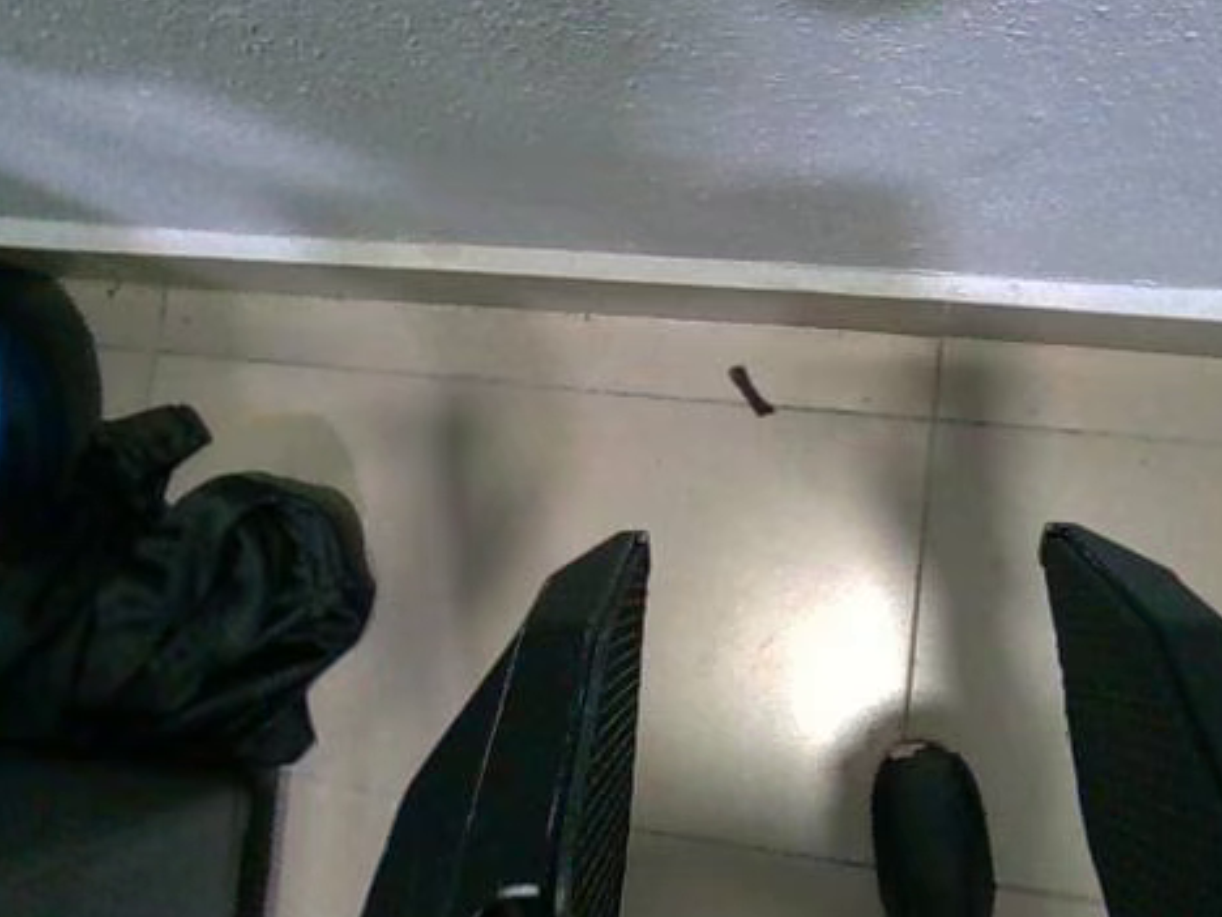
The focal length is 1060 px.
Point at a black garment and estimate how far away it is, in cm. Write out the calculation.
Pixel: (97, 620)
Endpoints: (118, 750), (149, 412)
Size in pixels = sqrt((149 - 118)^2 + (750 - 412)^2) = 339 px
Physical size ≈ 23.5 cm
Distance = focal length * physical size / size in pixels = 1060 * 23.5 / 339 = 73.5 cm
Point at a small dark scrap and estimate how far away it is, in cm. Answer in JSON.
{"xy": [737, 374], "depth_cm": 71.3}
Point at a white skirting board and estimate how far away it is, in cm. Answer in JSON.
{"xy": [1095, 314], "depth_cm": 58.8}
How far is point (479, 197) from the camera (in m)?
0.532
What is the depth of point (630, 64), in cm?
36.2
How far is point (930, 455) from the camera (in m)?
0.687
